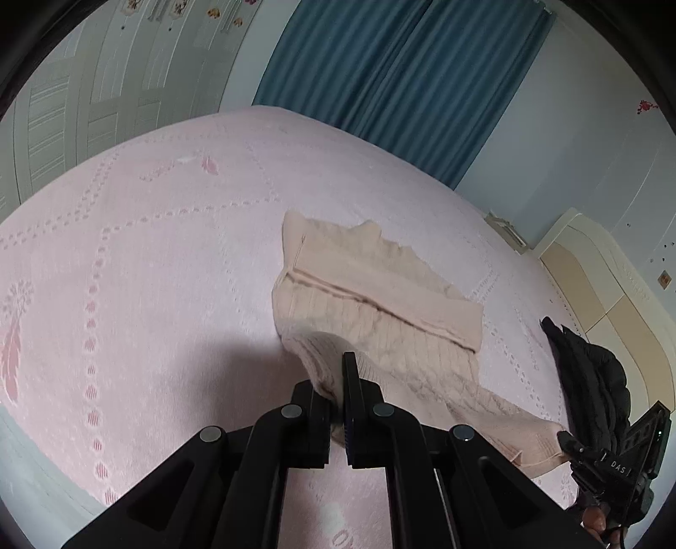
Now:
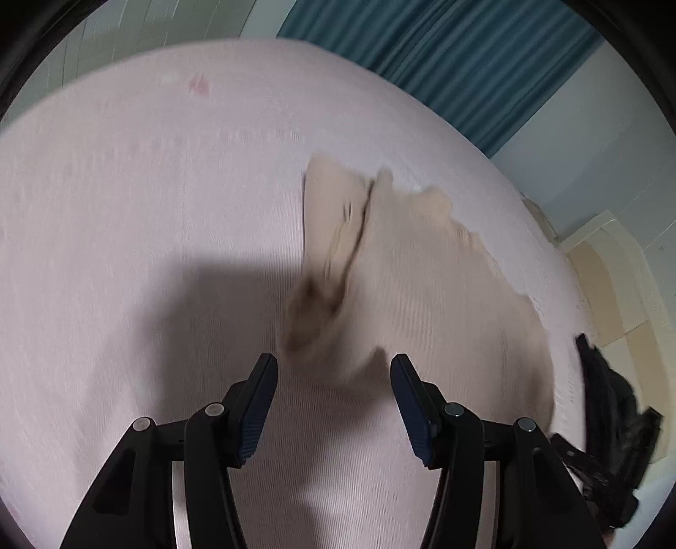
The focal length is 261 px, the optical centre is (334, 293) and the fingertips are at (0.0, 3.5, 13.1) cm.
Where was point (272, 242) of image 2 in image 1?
[267, 268]
